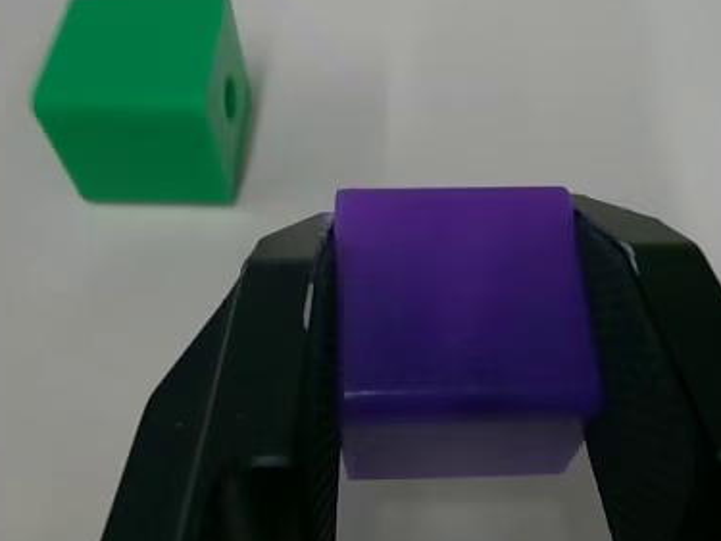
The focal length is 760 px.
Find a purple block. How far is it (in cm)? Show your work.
Position in the image: (464, 293)
Endpoints: (339, 336), (593, 327)
Span in the image = √((593 − 339)² + (336 − 327)²) = 254 px
Actual span ≈ 2.7 cm
Depth = focal length × actual span ÷ span in the image = 760 × 2.7 ÷ 254 = 8.1 cm
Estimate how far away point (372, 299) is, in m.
0.08
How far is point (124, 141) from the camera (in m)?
0.13
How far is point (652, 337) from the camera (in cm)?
6.6
